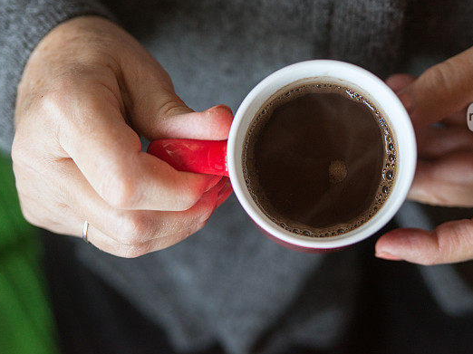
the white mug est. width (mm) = 85
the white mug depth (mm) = 289
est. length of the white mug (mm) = 120
